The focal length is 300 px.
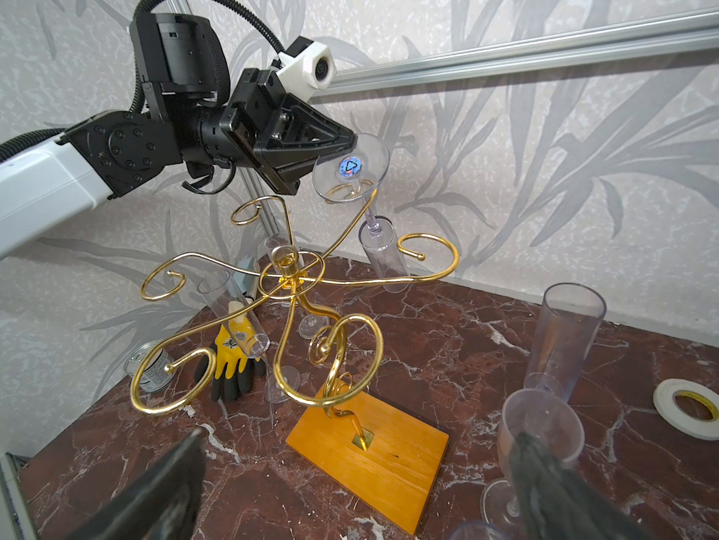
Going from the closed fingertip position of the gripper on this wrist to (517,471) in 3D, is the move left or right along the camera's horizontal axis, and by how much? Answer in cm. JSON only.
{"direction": "right", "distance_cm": 4.8}

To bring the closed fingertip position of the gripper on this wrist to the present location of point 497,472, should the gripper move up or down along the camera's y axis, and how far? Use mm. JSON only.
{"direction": "down", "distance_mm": 195}

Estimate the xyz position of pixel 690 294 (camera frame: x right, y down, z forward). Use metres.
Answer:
(0.512, 0.035, 0.476)

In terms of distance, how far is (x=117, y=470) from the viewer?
19.75 inches

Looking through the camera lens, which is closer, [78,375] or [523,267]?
[523,267]

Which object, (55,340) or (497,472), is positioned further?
(55,340)

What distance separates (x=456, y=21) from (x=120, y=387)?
0.887 metres

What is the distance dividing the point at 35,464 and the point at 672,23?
43.42 inches

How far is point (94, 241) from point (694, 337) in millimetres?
1110

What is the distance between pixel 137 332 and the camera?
0.722 m

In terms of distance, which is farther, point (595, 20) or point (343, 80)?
point (343, 80)

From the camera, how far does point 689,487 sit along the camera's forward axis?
13.74 inches

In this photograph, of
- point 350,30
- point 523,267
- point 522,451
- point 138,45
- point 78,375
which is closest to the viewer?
point 522,451

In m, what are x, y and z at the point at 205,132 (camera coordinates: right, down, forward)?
(-0.156, -0.129, 0.303)

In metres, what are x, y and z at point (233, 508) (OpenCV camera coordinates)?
(-0.180, 0.317, 0.426)

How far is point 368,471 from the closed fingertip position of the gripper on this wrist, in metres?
0.376

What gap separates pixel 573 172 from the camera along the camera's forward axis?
0.467m

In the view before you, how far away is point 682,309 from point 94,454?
1027 mm

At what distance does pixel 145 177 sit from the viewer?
0.283 m

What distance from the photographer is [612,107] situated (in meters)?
0.403

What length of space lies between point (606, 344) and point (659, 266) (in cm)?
13.5

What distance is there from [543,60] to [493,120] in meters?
0.108

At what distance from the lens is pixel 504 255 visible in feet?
1.992

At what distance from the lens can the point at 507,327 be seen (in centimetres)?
55.1

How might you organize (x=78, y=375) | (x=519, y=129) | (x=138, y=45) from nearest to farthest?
1. (x=138, y=45)
2. (x=519, y=129)
3. (x=78, y=375)

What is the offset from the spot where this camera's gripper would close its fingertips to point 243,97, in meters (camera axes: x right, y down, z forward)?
(-0.102, -0.192, 0.171)

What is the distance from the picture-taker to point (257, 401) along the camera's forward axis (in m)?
0.546
